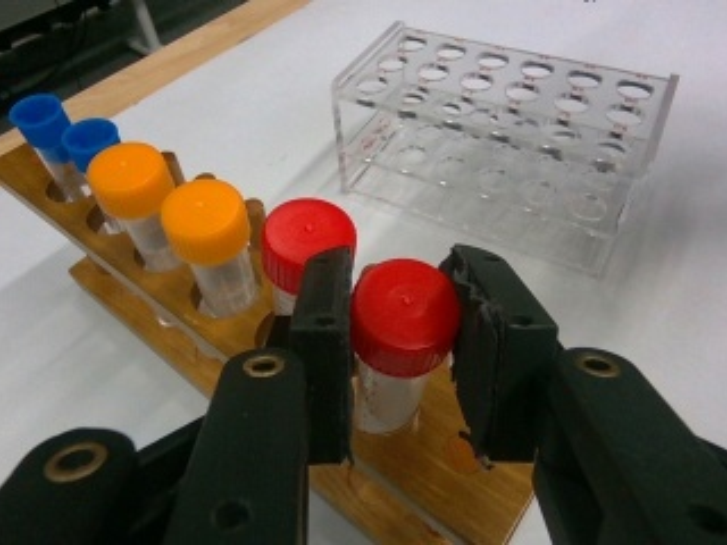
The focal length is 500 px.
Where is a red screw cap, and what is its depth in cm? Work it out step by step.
Pixel: (405, 312)
Endpoints: (406, 260), (406, 378)
Size in pixels = 378 - 260 = 118 px
True size ≈ 2.1 cm
Distance from the camera = focal length · true size / size in pixels = 500 · 2.1 / 118 = 8.9 cm
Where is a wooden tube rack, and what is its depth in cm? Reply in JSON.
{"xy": [416, 493], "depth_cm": 11.4}
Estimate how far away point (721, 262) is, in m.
0.256
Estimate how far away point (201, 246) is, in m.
0.119
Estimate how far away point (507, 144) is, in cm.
22.7
